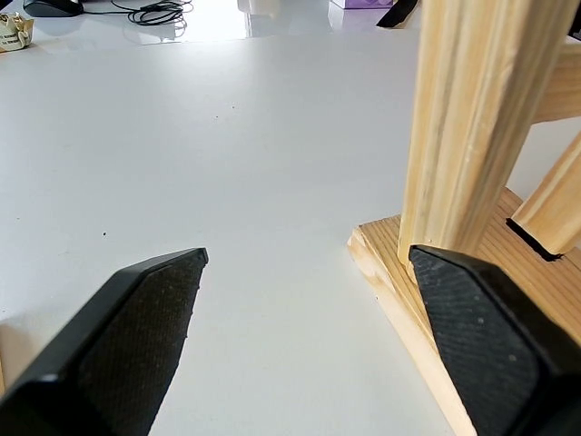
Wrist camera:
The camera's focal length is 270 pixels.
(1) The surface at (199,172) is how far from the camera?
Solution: roughly 27.1 centimetres
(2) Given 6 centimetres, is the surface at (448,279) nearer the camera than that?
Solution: no
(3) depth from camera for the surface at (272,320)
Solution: roughly 17.9 centimetres
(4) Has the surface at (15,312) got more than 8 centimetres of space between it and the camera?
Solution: yes
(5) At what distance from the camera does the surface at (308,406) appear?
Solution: roughly 14.9 centimetres
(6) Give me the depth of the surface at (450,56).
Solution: roughly 8.6 centimetres
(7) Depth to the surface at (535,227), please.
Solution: roughly 18.6 centimetres
